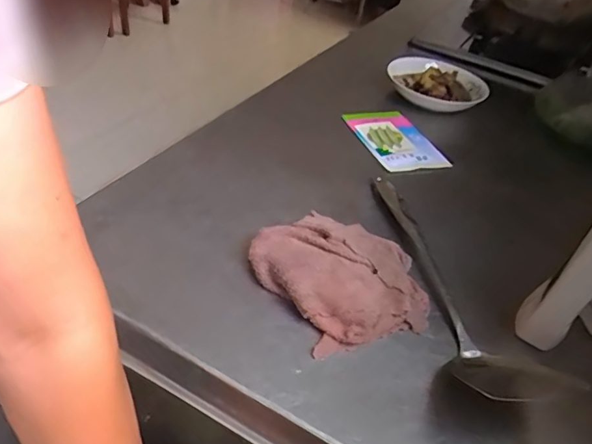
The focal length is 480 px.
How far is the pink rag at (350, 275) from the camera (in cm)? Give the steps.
Edge pixels: (263, 288), (397, 244)
Real size ≈ 14.2 cm
Apparent size = √((397 - 263)² + (288 - 244)²) = 141 px
Distance = focal length · real size / apparent size = 480 · 14.2 / 141 = 48.3 cm
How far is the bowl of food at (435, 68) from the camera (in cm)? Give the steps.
Edge pixels: (386, 67), (484, 101)
Real size ≈ 18.0 cm
Apparent size = √((484 - 386)² + (101 - 67)²) = 104 px
Distance = focal length · real size / apparent size = 480 · 18.0 / 104 = 83.1 cm
